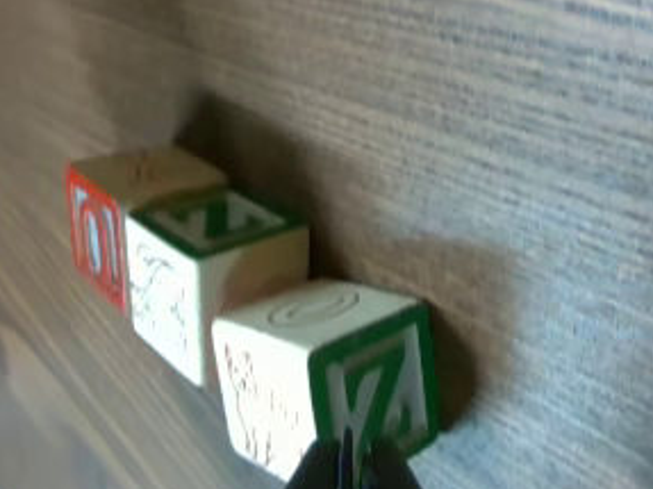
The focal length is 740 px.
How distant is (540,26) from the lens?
0.347 feet

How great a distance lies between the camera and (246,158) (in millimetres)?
175

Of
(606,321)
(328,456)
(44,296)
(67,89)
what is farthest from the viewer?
(44,296)

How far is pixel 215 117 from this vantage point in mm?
181

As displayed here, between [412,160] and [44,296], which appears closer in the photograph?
[412,160]

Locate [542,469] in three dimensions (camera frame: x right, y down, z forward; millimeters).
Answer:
(38, 39, 130)

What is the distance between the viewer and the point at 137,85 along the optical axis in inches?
8.21

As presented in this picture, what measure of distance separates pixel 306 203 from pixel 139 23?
7.7 centimetres

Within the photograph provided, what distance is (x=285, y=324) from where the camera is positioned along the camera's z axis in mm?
137

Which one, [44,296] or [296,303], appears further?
[44,296]

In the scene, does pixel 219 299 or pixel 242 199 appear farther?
pixel 242 199

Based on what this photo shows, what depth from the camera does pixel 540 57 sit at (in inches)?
4.22

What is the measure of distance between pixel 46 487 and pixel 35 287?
14.4 cm

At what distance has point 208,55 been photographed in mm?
176

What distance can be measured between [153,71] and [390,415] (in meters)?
0.116

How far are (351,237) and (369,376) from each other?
32mm

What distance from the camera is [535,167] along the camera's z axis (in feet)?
0.372

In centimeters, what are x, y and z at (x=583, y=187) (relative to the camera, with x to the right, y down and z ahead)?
(3.8, -0.8, 10.8)

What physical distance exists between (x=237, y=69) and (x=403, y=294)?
6.6 cm

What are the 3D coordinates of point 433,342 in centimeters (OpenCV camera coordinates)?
(2.1, 1.9, 14.3)

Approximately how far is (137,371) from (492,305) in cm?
17.2

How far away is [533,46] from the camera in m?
0.108

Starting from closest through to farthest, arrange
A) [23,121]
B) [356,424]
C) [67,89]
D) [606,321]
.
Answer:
[606,321], [356,424], [67,89], [23,121]
